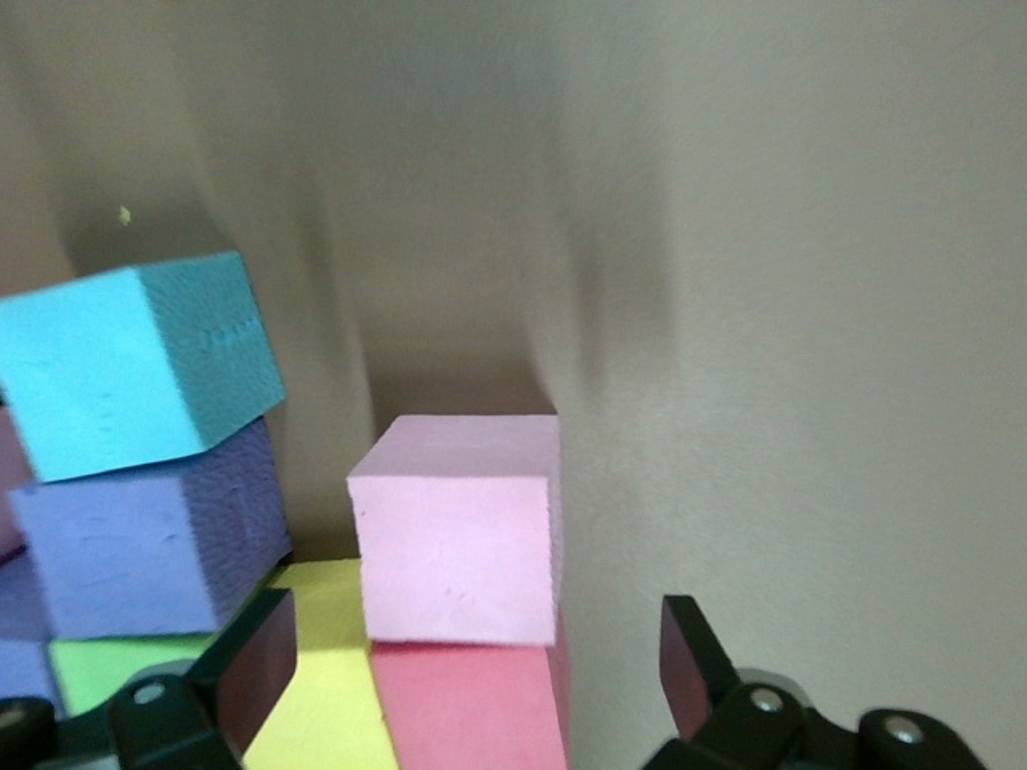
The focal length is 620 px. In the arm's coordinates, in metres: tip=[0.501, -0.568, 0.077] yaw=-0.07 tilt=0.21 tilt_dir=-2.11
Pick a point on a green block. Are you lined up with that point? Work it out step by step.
Green block: at (121, 668)
Spot straight below the gripper: (492, 574)
Gap right in the image: about -0.136 m
Gap up in the image: about -0.048 m
Image right, in the arm's axes = (cos(yaw), sin(yaw)) = (cos(-0.07), sin(-0.07)) = (0.998, -0.070)
Image up, in the arm's axes = (-sin(yaw), cos(yaw)) = (0.070, 0.998)
Move = gap right * image right + gap up * image up = -0.136 * (0.998, -0.070) + (-0.048) * (0.070, 0.998) = (-0.139, -0.038) m
New position = tip + move = (0.501, -0.568) + (-0.139, -0.038) = (0.362, -0.606) m
Distance to move = sqrt((-0.139)^2 + (-0.038)^2) = 0.144 m
Lined up (within 0.02 m)? 0.144 >= 0.02, so no
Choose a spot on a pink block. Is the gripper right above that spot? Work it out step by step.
Pink block: at (461, 528)
Spot straight below the gripper: (492, 574)
Gap right in the image: about -0.009 m
Gap up in the image: about 0.014 m
Image right, in the arm's axes = (cos(yaw), sin(yaw)) = (cos(-0.07), sin(-0.07)) = (0.998, -0.070)
Image up, in the arm's axes = (-sin(yaw), cos(yaw)) = (0.070, 0.998)
Move = gap right * image right + gap up * image up = -0.009 * (0.998, -0.070) + 0.014 * (0.070, 0.998) = (-0.008, 0.015) m
New position = tip + move = (0.501, -0.568) + (-0.008, 0.015) = (0.493, -0.553) m
Distance to move = sqrt((-0.008)^2 + 0.015^2) = 0.017 m
Lined up (within 0.02 m)? 0.017 < 0.02, so yes
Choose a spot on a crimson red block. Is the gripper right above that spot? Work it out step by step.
Crimson red block: at (475, 706)
Spot straight below the gripper: (492, 574)
Gap right in the image: about -0.008 m
Gap up in the image: about -0.054 m
Image right, in the arm's axes = (cos(yaw), sin(yaw)) = (cos(-0.07), sin(-0.07)) = (0.998, -0.070)
Image up, in the arm's axes = (-sin(yaw), cos(yaw)) = (0.070, 0.998)
Move = gap right * image right + gap up * image up = -0.008 * (0.998, -0.070) + (-0.054) * (0.070, 0.998) = (-0.012, -0.053) m
New position = tip + move = (0.501, -0.568) + (-0.012, -0.053) = (0.489, -0.621) m
Distance to move = sqrt((-0.012)^2 + (-0.053)^2) = 0.054 m
Lined up (within 0.02 m)? 0.054 >= 0.02, so no
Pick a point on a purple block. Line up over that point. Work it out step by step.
Purple block: at (153, 530)
Spot straight below the gripper: (492, 574)
Gap right in the image: about -0.113 m
Gap up in the image: about 0.008 m
Image right, in the arm's axes = (cos(yaw), sin(yaw)) = (cos(-0.07), sin(-0.07)) = (0.998, -0.070)
Image up, in the arm's axes = (-sin(yaw), cos(yaw)) = (0.070, 0.998)
Move = gap right * image right + gap up * image up = -0.113 * (0.998, -0.070) + 0.008 * (0.070, 0.998) = (-0.112, 0.016) m
New position = tip + move = (0.501, -0.568) + (-0.112, 0.016) = (0.389, -0.552) m
Distance to move = sqrt((-0.112)^2 + 0.016^2) = 0.113 m
Lined up to begin with (within 0.02 m)? 0.113 >= 0.02, so no
